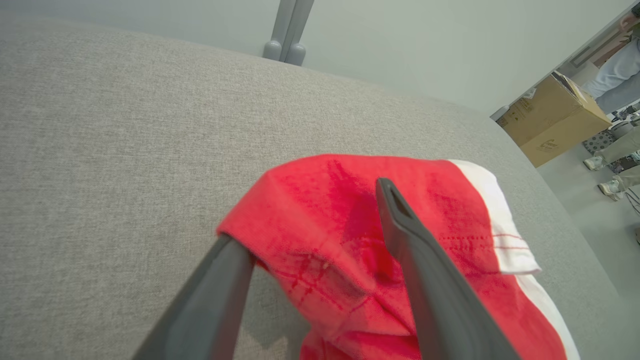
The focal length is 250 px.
Which of these two is further from the camera: pixel <449, 153>, the grey post @ <287, 30>?
The grey post @ <287, 30>.
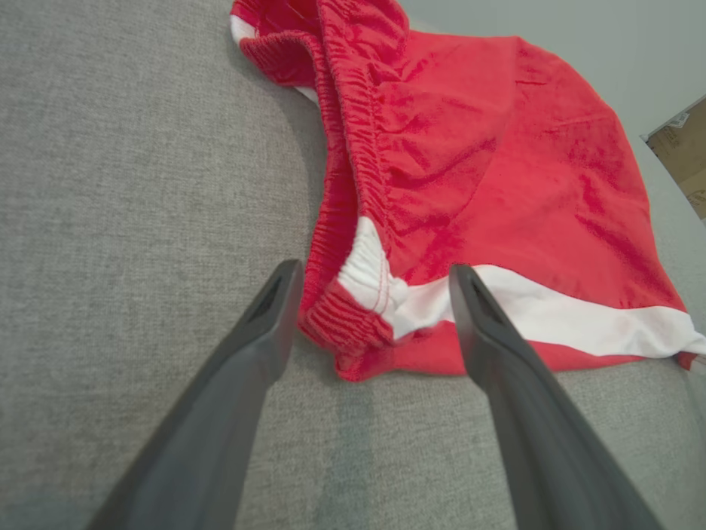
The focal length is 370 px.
Which of these two is further from the camera: pixel <316, 107>, pixel <69, 372>?
Pixel <316, 107>.
